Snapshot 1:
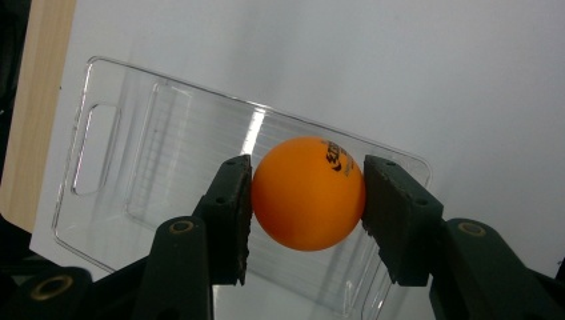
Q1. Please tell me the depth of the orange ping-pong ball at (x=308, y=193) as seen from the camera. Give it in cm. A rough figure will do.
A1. 8 cm

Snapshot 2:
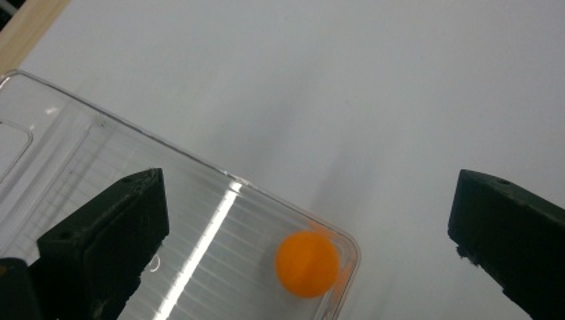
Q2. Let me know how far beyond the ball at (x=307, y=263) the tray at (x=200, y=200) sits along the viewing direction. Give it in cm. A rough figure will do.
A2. 7 cm

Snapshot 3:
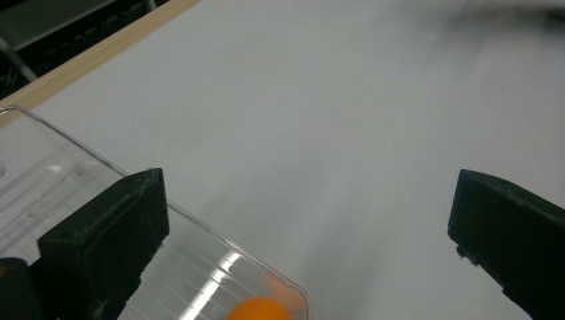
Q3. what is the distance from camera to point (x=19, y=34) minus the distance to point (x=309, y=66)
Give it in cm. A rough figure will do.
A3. 104 cm

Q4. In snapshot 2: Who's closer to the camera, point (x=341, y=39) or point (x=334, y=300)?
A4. point (x=334, y=300)

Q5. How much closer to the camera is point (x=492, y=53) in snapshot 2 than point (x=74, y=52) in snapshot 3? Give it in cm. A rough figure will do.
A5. 146 cm

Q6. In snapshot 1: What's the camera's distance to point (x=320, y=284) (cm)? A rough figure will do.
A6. 27 cm

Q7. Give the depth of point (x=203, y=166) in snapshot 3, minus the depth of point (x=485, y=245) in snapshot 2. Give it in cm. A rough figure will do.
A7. 20 cm

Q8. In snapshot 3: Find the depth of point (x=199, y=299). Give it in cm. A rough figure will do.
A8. 20 cm

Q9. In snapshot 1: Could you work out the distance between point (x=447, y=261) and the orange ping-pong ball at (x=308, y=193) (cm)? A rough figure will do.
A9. 4 cm

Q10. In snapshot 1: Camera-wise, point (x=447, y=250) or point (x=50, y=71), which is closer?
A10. point (x=447, y=250)

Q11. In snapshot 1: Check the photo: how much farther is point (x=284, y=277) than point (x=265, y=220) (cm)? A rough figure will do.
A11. 19 cm

